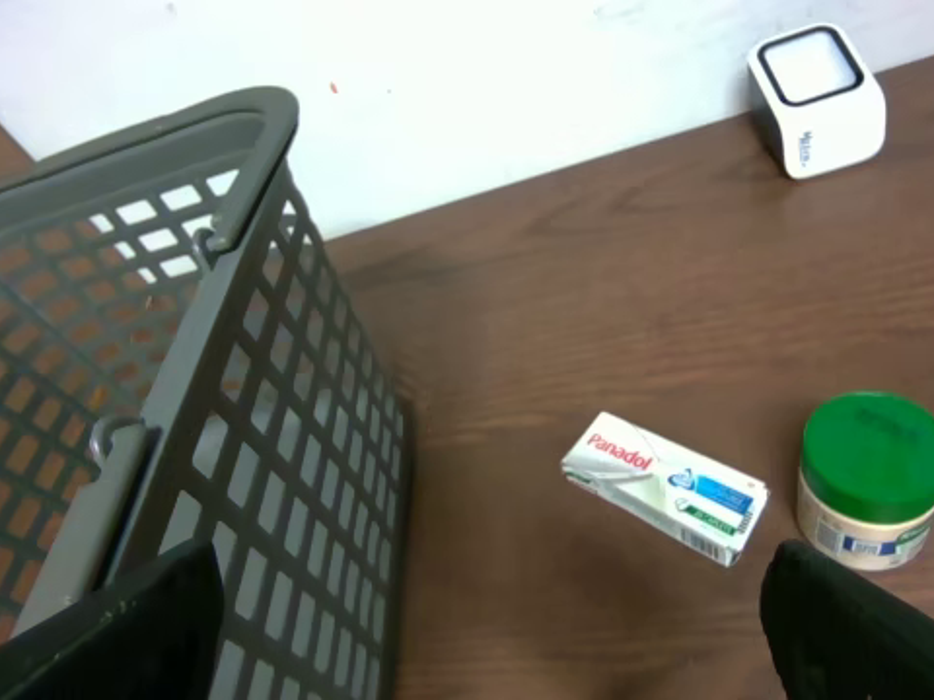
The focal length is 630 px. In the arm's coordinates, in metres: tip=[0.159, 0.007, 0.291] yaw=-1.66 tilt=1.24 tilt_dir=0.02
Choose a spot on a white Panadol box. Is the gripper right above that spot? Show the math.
White Panadol box: pixel (680, 489)
Going straight down, the gripper lands: below the image
Gap right in the image: about 0.036 m
Gap up in the image: about 0.166 m
Image right, in the arm's axes = (cos(yaw), sin(yaw)) = (cos(-1.66), sin(-1.66)) = (-0.089, -0.996)
Image up, in the arm's axes = (-sin(yaw), cos(yaw)) = (0.996, -0.089)
Move = gap right * image right + gap up * image up = 0.036 * (-0.089, -0.996) + 0.166 * (0.996, -0.089) = (0.162, -0.051) m
Target = tip + move = (0.159, 0.007) + (0.162, -0.051) = (0.321, -0.044) m
Distance to move = sqrt(0.162^2 + (-0.051)^2) = 0.170 m
Lined up (within 0.02 m)? 0.170 >= 0.02, so no
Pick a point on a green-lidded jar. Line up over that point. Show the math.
Green-lidded jar: pixel (874, 459)
Going straight down, the gripper lands: below the image
Gap right in the image: about 0.129 m
Gap up in the image: about 0.134 m
Image right, in the arm's axes = (cos(yaw), sin(yaw)) = (cos(-1.66), sin(-1.66)) = (-0.089, -0.996)
Image up, in the arm's axes = (-sin(yaw), cos(yaw)) = (0.996, -0.089)
Move = gap right * image right + gap up * image up = 0.129 * (-0.089, -0.996) + 0.134 * (0.996, -0.089) = (0.122, -0.140) m
Target = tip + move = (0.159, 0.007) + (0.122, -0.140) = (0.281, -0.133) m
Distance to move = sqrt(0.122^2 + (-0.140)^2) = 0.186 m
Lined up before moving (within 0.02 m)? 0.186 >= 0.02, so no
